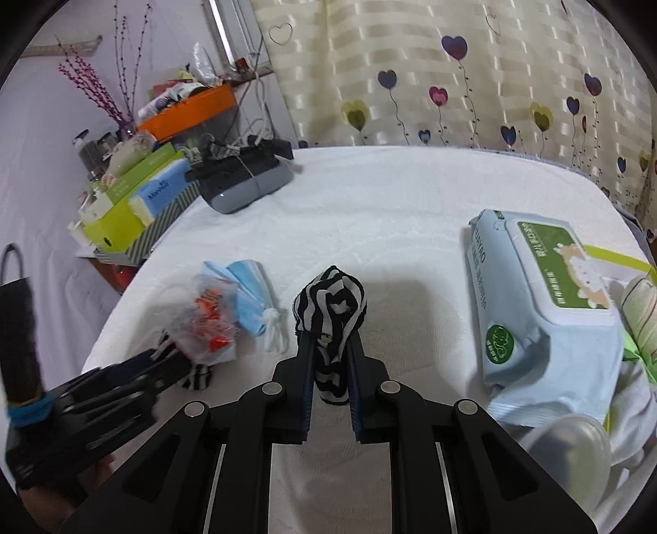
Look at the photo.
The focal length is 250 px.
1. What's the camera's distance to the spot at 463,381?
about 13.6 cm
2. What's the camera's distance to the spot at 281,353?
about 18.2 cm
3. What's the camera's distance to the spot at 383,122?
about 47.2 cm
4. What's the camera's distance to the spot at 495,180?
about 27.2 cm
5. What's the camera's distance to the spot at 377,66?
about 37.9 cm
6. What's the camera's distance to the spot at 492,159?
about 30.8 cm
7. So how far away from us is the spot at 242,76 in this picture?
about 51.4 cm
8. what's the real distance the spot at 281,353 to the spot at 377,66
about 54.2 cm
